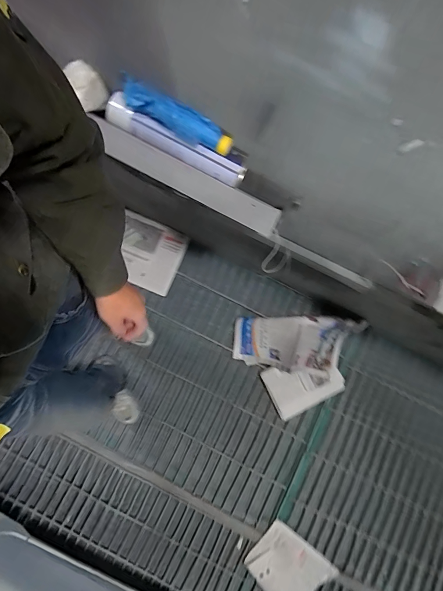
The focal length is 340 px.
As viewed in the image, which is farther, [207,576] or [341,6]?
[207,576]

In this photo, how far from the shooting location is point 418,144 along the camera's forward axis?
45.7cm

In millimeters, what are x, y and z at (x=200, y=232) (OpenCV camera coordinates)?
(-85, -259, 1398)

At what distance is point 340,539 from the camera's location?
1.27m

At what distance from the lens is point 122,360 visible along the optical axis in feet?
4.54

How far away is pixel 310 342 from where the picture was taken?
1.30m

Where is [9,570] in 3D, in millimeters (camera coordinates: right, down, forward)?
(-531, 687, 850)

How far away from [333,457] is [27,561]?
41.39 inches

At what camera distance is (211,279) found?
1.43 m

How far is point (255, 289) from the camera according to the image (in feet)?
4.68

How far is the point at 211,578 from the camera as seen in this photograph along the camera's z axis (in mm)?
1226

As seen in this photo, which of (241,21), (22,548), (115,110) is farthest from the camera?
(22,548)

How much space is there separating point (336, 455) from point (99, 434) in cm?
93.0

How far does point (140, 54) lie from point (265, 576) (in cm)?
157.2

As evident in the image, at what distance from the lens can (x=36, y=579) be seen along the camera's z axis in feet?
2.85

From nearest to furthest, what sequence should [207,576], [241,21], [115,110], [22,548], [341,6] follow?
[341,6] → [241,21] → [115,110] → [22,548] → [207,576]

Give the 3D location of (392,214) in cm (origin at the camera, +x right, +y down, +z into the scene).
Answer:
(31.1, -14.8, 62.1)

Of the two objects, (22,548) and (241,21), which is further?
(22,548)

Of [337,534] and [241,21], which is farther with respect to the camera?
[337,534]

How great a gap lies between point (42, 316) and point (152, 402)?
100.3cm

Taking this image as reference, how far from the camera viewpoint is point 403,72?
37.5 centimetres

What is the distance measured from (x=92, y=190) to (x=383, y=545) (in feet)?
5.12

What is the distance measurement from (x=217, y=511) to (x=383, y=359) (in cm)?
89.1
